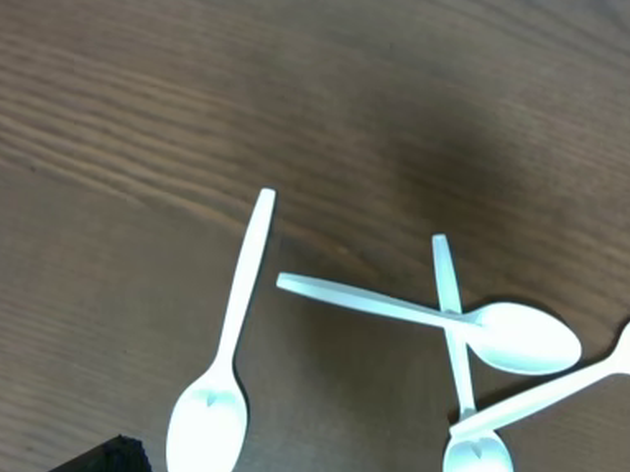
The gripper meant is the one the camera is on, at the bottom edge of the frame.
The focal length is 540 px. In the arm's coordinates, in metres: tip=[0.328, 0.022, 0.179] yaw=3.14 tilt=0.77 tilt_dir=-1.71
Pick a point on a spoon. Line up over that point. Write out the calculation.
Spoon: at (209, 416)
Going straight down, the gripper lands at: (342, 455)
Error right in the image ≈ -0.067 m
Error up in the image ≈ 0.018 m
Image right, in the arm's axes = (cos(yaw), sin(yaw)) = (cos(3.14), sin(3.14)) = (-1.000, 0.002)
Image up, in the arm's axes = (-sin(yaw), cos(yaw)) = (-0.002, -1.000)
Move = error right × image right + error up × image up = -0.067 × (-1.000, 0.002) + 0.018 × (-0.002, -1.000) = (0.067, -0.018) m
Target = tip + move = (0.328, 0.022) + (0.067, -0.018) = (0.395, 0.004) m
Distance to move = √(0.067² + (-0.018)²) = 0.069 m
Already lined up (within 0.02 m)? 0.069 ≥ 0.02, so no
